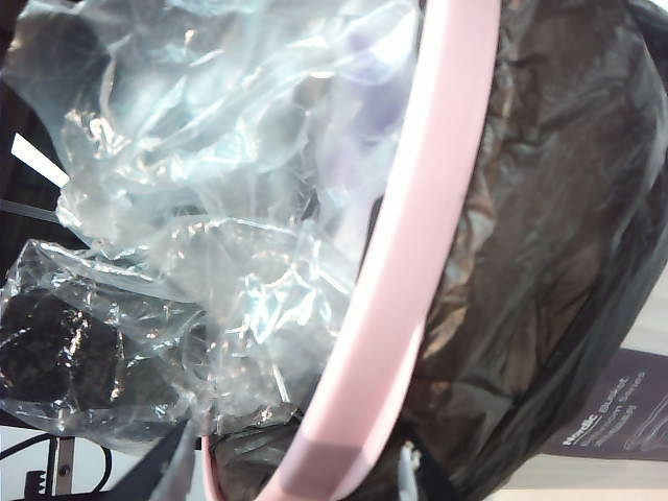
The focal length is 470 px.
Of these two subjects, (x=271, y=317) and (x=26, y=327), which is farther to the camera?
(x=26, y=327)

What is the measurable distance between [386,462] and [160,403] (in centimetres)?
12.4

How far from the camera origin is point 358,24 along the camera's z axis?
0.374 ft

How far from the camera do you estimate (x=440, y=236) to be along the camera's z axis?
9.1cm

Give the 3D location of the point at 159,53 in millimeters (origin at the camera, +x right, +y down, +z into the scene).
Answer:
(-45, -49, 119)

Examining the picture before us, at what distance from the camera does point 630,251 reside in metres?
0.108

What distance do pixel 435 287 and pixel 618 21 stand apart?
0.223 ft

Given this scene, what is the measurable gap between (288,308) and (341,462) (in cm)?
5.1

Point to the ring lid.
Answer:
(401,271)

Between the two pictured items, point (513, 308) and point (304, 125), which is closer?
point (513, 308)

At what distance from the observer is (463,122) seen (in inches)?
3.50

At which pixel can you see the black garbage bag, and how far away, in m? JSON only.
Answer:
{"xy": [543, 240], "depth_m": 0.098}

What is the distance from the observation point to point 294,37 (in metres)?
0.119

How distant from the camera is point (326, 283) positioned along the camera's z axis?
13.1 cm

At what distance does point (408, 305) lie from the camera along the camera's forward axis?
9.2 cm

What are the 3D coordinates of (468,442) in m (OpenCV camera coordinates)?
(0.029, 0.044, 0.108)

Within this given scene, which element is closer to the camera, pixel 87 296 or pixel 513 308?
pixel 513 308

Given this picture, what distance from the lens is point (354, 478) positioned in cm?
9.9
